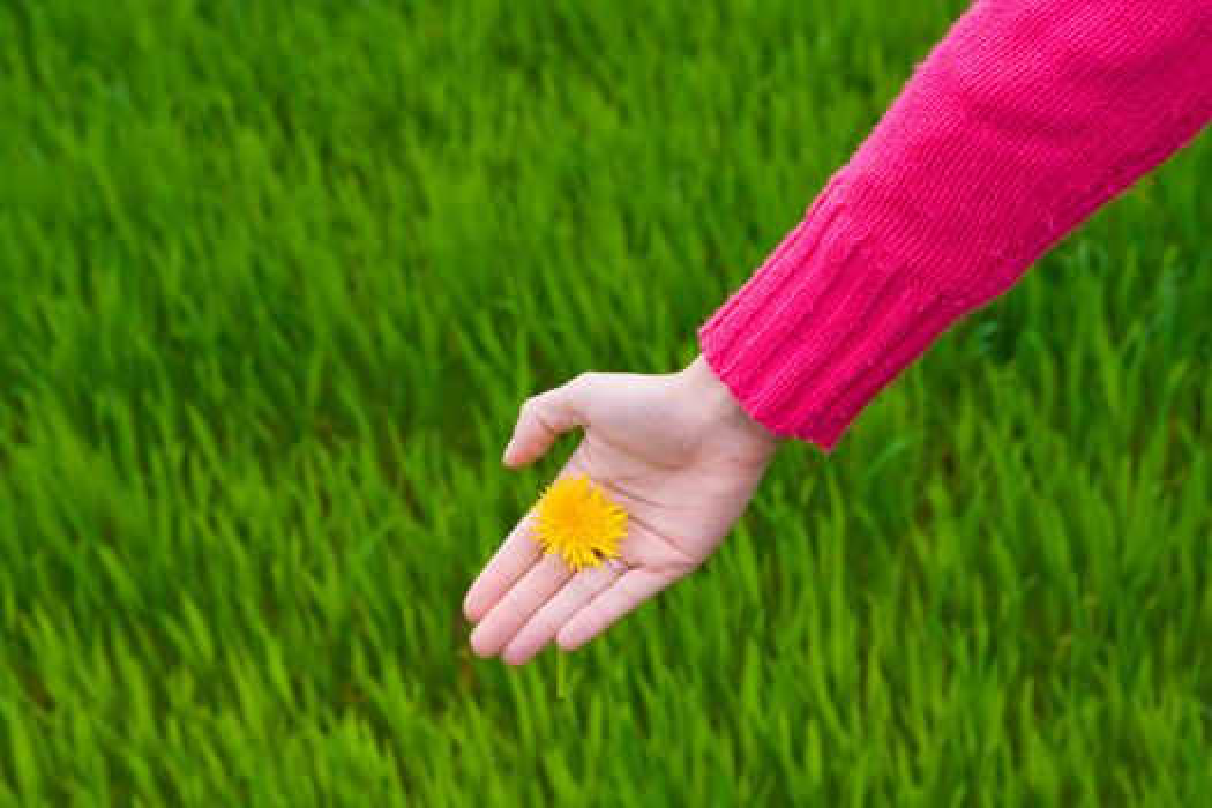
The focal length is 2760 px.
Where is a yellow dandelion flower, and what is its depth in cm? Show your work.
Position in the image: (578, 522)
Opposite edges: (539, 499), (617, 545)
Apparent size = sqrt((617 - 539)**2 + (545 - 499)**2) = 91 px
Actual size ~ 4.2 cm
Depth = focal length * actual size / apparent size = 2760 * 4.2 / 91 = 127.4 cm
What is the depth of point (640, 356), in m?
1.626
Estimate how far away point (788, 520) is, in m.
1.459
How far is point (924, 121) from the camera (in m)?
1.175
